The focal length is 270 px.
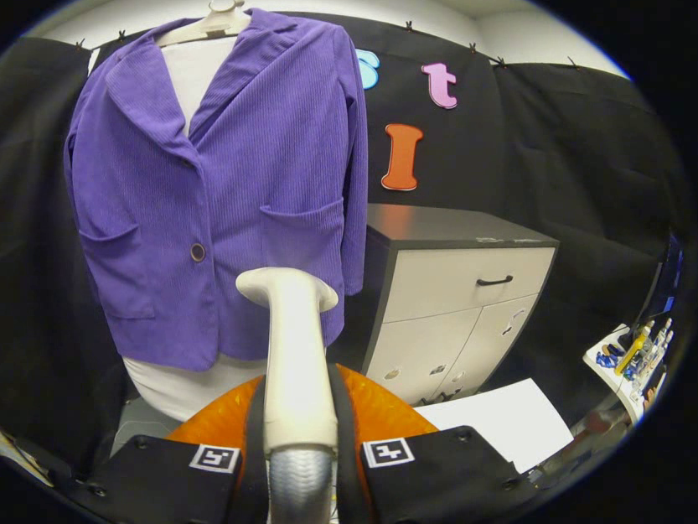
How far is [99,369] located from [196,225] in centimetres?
120.5

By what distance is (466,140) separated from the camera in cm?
110.6

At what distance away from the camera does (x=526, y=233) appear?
0.600 meters

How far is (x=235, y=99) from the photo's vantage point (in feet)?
0.875

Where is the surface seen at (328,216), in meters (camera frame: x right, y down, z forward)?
(-0.025, -0.065, 0.338)

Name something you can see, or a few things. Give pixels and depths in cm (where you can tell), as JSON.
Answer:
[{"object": "white sheet", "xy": [504, 420]}, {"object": "pale hanger", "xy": [214, 22]}, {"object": "garment steamer", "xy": [295, 357]}, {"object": "purple corduroy jacket", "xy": [227, 189], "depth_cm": 30.1}, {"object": "cabinet", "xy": [471, 290], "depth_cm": 51.9}]

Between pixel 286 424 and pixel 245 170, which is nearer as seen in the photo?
pixel 286 424

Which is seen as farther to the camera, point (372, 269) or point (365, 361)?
point (365, 361)

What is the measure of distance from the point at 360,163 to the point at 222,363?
41.4 centimetres

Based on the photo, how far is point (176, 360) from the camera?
0.341 metres

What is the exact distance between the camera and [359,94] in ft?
1.104

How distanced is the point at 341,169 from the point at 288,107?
0.120 meters

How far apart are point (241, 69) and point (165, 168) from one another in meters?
0.186

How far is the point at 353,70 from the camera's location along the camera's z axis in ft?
1.024

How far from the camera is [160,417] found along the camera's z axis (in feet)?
3.178

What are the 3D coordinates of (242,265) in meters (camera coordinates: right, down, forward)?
(-0.136, 0.005, 0.334)

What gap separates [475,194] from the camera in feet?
4.079

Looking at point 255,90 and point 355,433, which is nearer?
point 355,433
